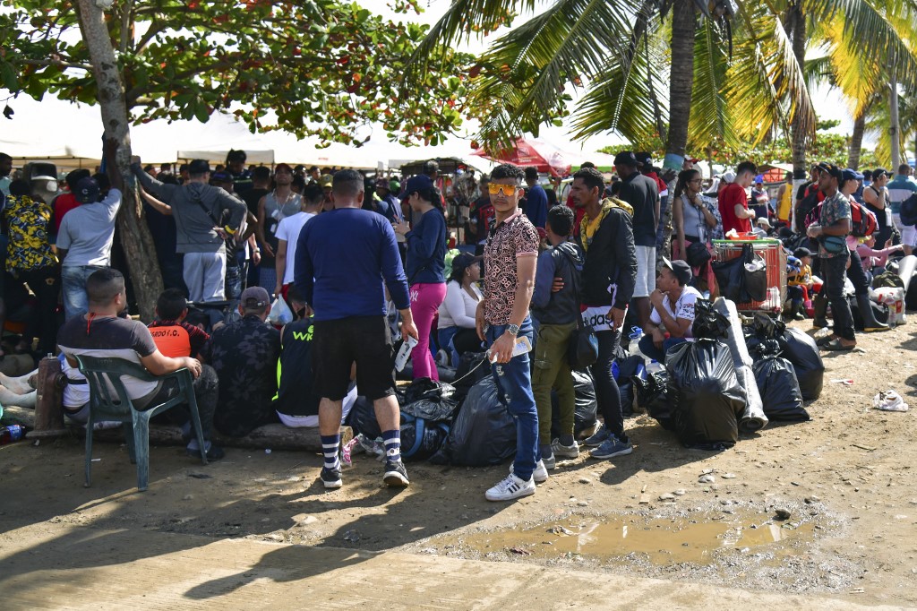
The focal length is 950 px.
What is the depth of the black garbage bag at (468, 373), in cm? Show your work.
Edges: (451, 385), (485, 352)
True span ≈ 33.4 cm
Span in pixels = √((485 − 451)² + (385 − 352)²) = 47 px
Depth = focal length × true span ÷ span in pixels = 950 × 33.4 ÷ 47 = 675.1 cm
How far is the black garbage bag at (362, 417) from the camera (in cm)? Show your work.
Edges: (359, 395), (372, 439)
True span ≈ 31.7 cm
Span in pixels = √((372 − 359)² + (439 − 395)²) = 46 px
Depth = focal length × true span ÷ span in pixels = 950 × 31.7 ÷ 46 = 654.7 cm
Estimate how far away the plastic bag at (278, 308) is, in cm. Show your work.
Edges: (275, 298), (291, 321)
True span ≈ 25.1 cm
Span in pixels = √((291 − 275)² + (321 − 298)²) = 28 px
Depth = focal length × true span ÷ span in pixels = 950 × 25.1 ÷ 28 = 851.6 cm
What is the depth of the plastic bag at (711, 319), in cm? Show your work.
Edges: (709, 300), (709, 339)
True span ≈ 27.0 cm
Span in pixels = 339 − 300 = 39 px
Depth = focal length × true span ÷ span in pixels = 950 × 27.0 ÷ 39 = 657.7 cm
